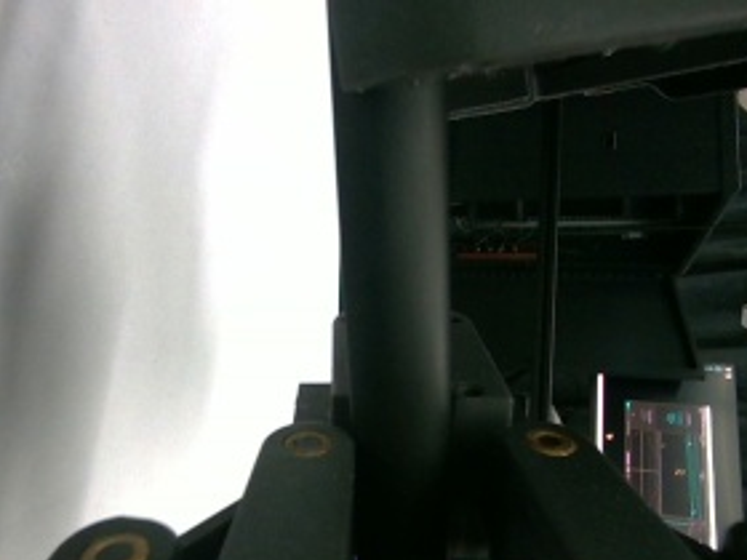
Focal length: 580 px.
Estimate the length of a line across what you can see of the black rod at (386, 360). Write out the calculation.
Physical size ≈ 1.1 cm
Edges: (350, 362), (446, 358)
Size in pixels = √((446 - 350)² + (362 - 358)²) = 96 px
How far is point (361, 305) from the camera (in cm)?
6.7
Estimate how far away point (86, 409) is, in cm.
13.7
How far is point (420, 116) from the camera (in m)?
0.06
